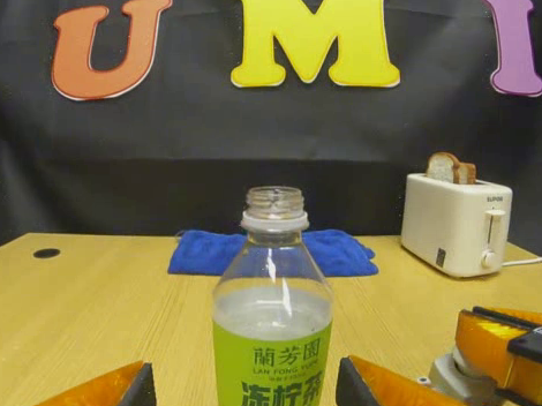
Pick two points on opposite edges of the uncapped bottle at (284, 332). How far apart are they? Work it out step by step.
Actual size ≈ 5.3 cm
Edge pixels: (212, 332), (330, 332)
Apparent size = 330 - 212 = 118 px
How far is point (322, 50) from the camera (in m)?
0.618
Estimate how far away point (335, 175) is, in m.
0.660
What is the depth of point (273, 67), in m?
0.636
